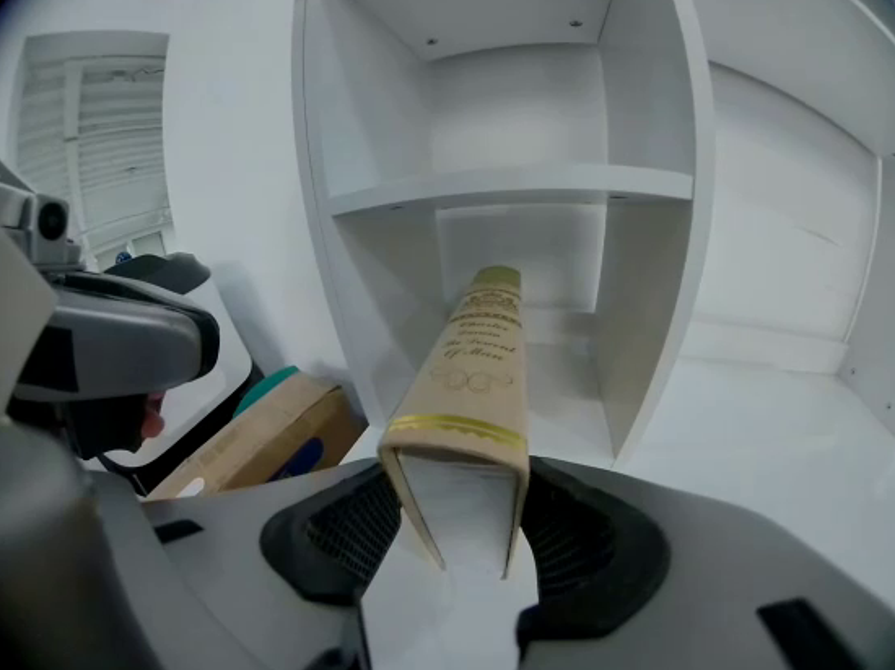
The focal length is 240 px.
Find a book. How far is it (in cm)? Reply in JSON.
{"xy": [454, 444], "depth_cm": 6.2}
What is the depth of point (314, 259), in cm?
49.3
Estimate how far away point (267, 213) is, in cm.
47.6
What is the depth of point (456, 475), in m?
0.066
